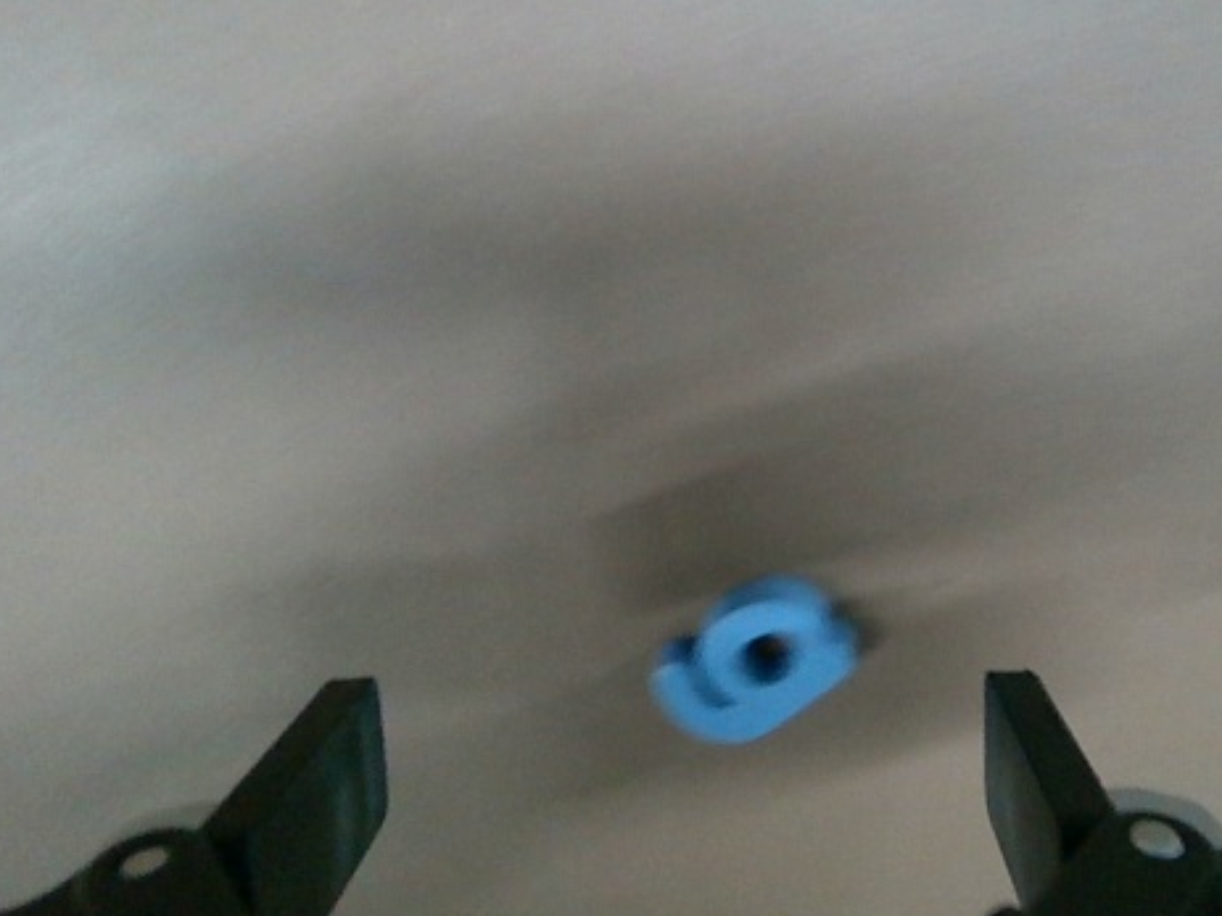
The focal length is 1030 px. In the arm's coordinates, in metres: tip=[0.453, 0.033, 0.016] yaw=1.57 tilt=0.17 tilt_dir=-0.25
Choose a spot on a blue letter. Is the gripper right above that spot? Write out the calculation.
Blue letter: at (753, 658)
Spot straight below the gripper: (695, 616)
Offset right in the picture ≈ 0.010 m
Offset up in the picture ≈ -0.008 m
Picture right, in the arm's axes = (cos(yaw), sin(yaw)) = (cos(1.57), sin(1.57)) = (0.001, 1.000)
Picture up, in the arm's axes = (-sin(yaw), cos(yaw)) = (-1.000, 0.001)
Move = offset right × picture right + offset up × picture up = 0.010 × (0.001, 1.000) + (-0.008) × (-1.000, 0.001) = (0.008, 0.010) m
Goal = tip + move = (0.453, 0.033) + (0.008, 0.010) = (0.461, 0.043) m
Length of the move = √(0.008² + 0.010²) = 0.013 m
Lined up (within 0.02 m)? 0.013 < 0.02, so yes
